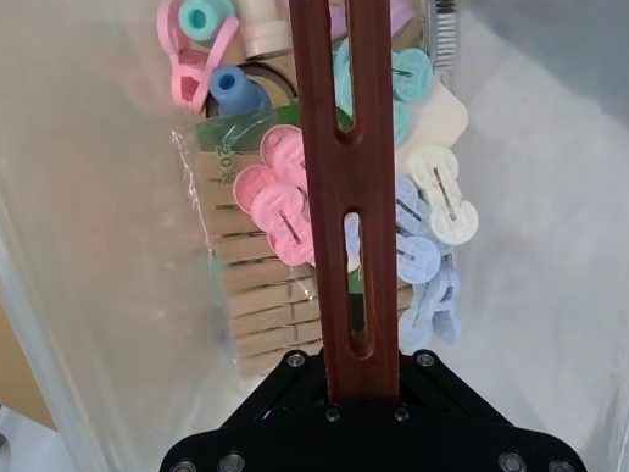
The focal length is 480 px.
### Tell me if the spot at pixel (330,423) is nearer to the camera than 20 centimetres.
yep

### Tell me if the spot at pixel (22,429) is nearer to the camera than 30 centimetres.
nope

### Tell me if the spot at pixel (3,465) is nearer to the camera than 23 centimetres.
nope

### Tell me if the spot at pixel (372,438) is nearer to the camera than 20 centimetres.
yep

### Tell me if the spot at pixel (57,453) is nearer to the camera than 30 centimetres.
nope

### Tell me if the spot at pixel (441,429) is nearer to the camera than 20 centimetres.
yep

### Say how far the spot at pixel (57,453) is from the spot at pixel (3,465). Round it. Tell me briefly.
Straight line: 5 centimetres.

